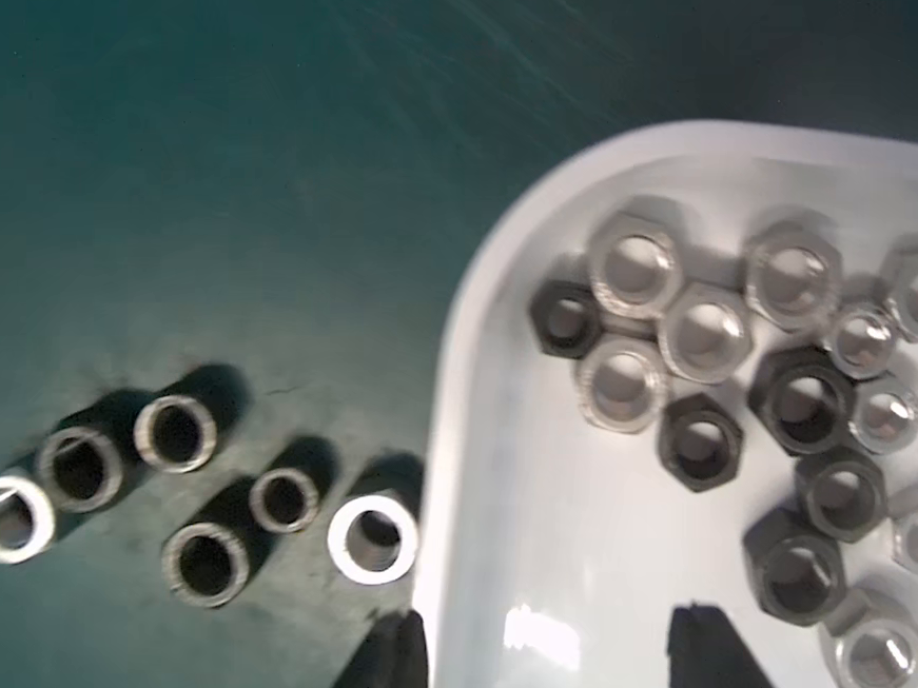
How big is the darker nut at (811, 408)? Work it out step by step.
True size: about 2.8 cm
Opposite edges: (769, 357), (840, 443)
Apparent size = sqrt((840 - 769)^2 + (443 - 357)^2) = 112 px
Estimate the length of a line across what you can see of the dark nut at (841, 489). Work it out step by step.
True size: about 2.4 cm
Opposite edges: (829, 452), (858, 540)
Apparent size = sqrt((858 - 829)^2 + (540 - 452)^2) = 93 px
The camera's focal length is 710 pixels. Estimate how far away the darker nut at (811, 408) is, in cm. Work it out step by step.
Depth = focal length * true size / apparent size = 710 * 2.8 / 112 = 17.7 cm
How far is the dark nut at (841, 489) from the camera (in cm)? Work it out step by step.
Depth = focal length * true size / apparent size = 710 * 2.4 / 93 = 18.3 cm
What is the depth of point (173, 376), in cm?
19.9
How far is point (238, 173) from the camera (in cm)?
19.4
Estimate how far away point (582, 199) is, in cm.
14.0
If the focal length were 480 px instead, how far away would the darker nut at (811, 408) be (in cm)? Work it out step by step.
Depth = focal length * true size / apparent size = 480 * 2.8 / 112 = 12.0 cm
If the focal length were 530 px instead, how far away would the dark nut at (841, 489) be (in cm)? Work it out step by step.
Depth = focal length * true size / apparent size = 530 * 2.4 / 93 = 13.7 cm
